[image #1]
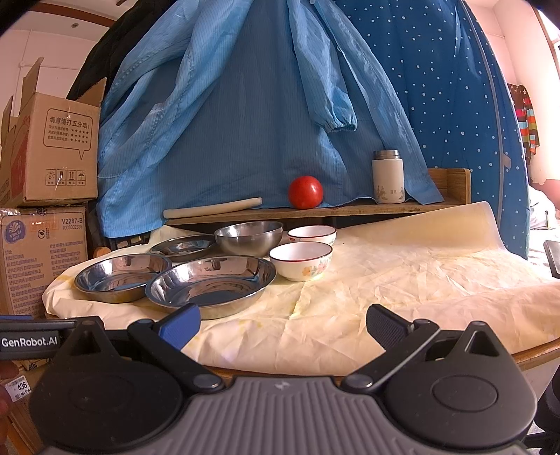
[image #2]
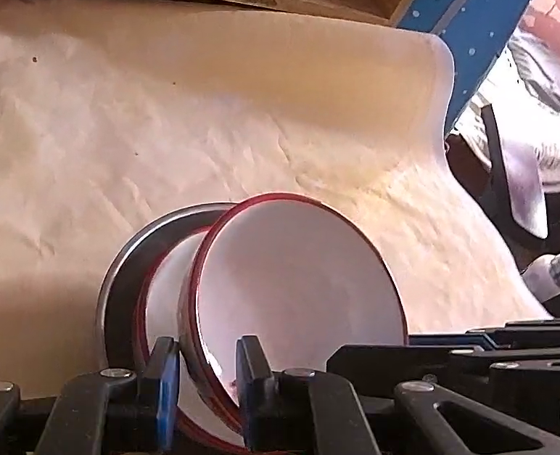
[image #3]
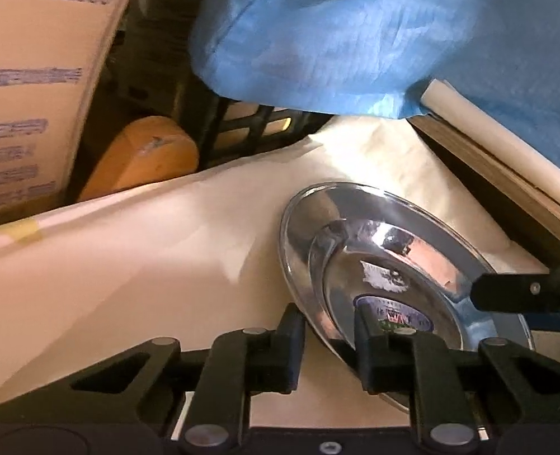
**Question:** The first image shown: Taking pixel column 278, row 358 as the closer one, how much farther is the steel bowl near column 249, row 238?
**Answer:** approx. 23.9 centimeters

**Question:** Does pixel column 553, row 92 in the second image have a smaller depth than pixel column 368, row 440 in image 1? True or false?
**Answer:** false

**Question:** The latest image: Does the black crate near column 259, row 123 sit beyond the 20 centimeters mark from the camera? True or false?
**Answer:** true

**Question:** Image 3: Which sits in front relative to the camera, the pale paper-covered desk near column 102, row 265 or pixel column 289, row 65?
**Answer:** the pale paper-covered desk near column 102, row 265

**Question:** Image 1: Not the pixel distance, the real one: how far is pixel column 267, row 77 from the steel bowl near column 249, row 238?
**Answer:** approx. 38.5 centimeters

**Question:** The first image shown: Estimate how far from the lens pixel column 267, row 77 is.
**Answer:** approx. 50.7 centimeters

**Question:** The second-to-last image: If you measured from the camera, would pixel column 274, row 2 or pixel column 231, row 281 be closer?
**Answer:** pixel column 231, row 281

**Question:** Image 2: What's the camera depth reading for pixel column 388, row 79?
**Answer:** approx. 38.8 centimeters

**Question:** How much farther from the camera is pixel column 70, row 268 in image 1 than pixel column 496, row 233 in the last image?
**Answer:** 4.6 centimeters

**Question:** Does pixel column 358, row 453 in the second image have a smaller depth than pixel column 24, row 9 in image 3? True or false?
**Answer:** true

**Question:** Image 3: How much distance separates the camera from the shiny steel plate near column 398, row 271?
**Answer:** approx. 21.7 centimeters

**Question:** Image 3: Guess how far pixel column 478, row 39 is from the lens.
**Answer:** approx. 23.6 centimeters

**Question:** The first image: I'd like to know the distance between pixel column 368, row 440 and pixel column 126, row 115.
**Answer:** approx. 57.7 centimeters

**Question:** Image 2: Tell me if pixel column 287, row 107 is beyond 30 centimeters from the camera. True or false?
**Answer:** true

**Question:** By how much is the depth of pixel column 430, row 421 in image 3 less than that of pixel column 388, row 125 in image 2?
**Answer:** 34.1 centimeters

